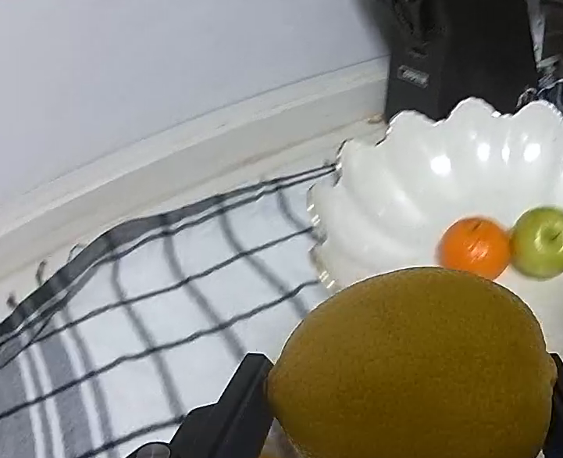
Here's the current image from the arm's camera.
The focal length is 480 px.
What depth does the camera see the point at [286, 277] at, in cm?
Looks like 36.4 centimeters.

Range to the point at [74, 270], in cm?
About 39.4 centimeters.

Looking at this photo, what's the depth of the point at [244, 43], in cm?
Maybe 44.9 centimeters.

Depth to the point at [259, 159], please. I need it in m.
It's about 0.503 meters away.

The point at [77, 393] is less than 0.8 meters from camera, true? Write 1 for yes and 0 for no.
1

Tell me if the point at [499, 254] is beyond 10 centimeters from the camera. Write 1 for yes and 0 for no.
1

